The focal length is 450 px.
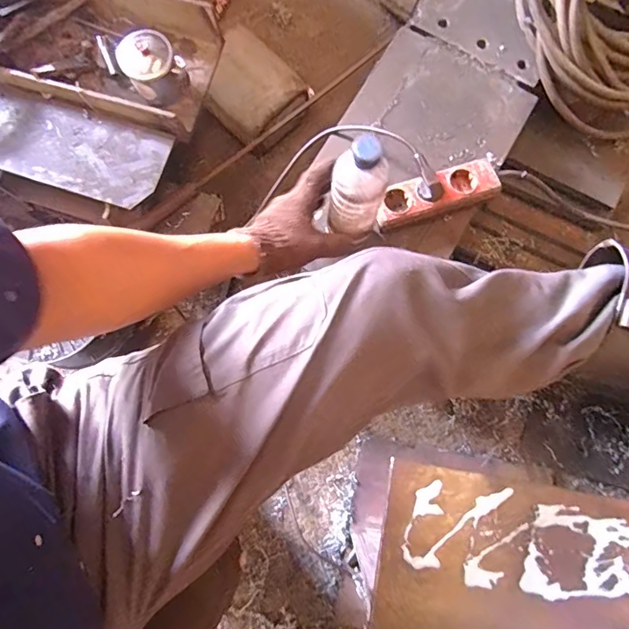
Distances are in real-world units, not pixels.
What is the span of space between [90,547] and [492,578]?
0.482m

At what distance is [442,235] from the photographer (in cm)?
72.9

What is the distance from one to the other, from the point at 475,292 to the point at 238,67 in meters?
0.846

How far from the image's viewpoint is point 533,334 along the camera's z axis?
471 mm

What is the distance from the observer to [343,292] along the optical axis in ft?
1.280

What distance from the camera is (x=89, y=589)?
365mm

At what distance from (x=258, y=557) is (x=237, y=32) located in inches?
45.27

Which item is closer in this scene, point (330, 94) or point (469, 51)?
point (469, 51)

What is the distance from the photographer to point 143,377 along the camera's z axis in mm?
401

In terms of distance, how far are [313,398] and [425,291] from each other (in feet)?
0.449

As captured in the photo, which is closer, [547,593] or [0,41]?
[547,593]

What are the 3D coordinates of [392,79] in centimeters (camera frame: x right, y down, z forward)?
(12.8, -38.6, 75.6)

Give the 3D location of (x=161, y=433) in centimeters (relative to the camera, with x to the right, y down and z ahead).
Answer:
(-13.1, 10.2, 38.4)

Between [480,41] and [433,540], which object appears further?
[480,41]

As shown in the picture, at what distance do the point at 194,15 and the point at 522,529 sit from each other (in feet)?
3.031

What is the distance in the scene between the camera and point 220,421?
38.9 centimetres

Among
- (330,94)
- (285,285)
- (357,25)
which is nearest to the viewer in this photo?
(285,285)

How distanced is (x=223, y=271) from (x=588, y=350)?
1.335 feet

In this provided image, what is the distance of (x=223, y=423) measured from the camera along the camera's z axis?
0.389m

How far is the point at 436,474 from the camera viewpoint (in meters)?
0.605

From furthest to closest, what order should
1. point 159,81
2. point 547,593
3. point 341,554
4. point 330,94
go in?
point 330,94 → point 341,554 → point 159,81 → point 547,593

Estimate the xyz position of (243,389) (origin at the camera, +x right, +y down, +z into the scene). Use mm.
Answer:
(-61, 65, 388)

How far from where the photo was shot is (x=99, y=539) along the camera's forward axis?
37.2cm
